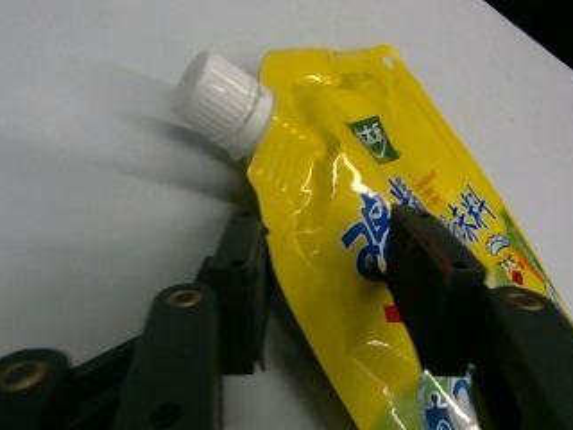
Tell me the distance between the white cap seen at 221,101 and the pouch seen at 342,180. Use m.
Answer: I get 0.036 meters.
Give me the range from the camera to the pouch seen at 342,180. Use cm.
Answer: 10.1 centimeters from the camera.
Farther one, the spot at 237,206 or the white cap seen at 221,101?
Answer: The spot at 237,206 is the more distant one.
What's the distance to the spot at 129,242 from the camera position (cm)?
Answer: I'd say 9.7 centimeters.
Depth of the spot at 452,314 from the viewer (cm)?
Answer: Estimated at 7.3 centimeters.
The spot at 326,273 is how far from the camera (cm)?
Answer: The camera is 9.4 centimeters from the spot at 326,273.
